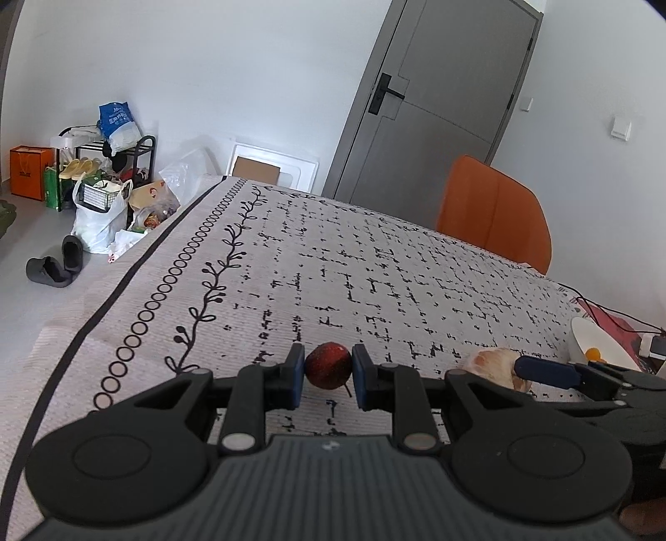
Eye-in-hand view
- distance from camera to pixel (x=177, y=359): 6.0 inches
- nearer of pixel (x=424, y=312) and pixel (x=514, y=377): pixel (x=514, y=377)
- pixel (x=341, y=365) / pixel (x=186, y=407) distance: 3.1 inches
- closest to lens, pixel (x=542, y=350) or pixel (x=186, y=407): pixel (x=186, y=407)
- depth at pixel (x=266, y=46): 48.5 inches
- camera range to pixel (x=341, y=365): 5.3 inches
